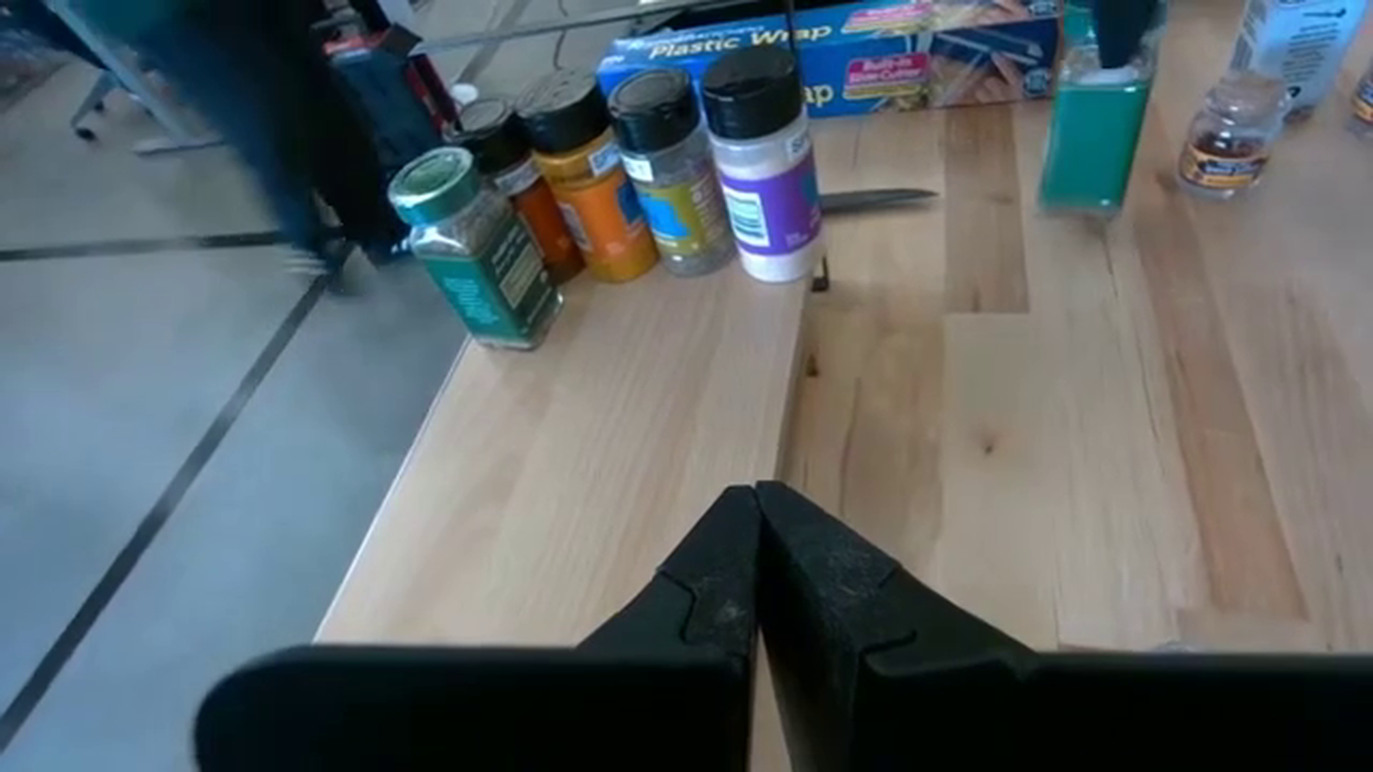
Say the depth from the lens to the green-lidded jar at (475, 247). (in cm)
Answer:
34.0 centimeters
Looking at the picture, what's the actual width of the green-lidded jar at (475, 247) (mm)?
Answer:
53 millimeters
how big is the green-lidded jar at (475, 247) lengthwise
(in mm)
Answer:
110 millimeters
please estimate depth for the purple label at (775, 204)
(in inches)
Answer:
13.2 inches
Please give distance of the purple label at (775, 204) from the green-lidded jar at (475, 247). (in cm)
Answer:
14.8 centimeters
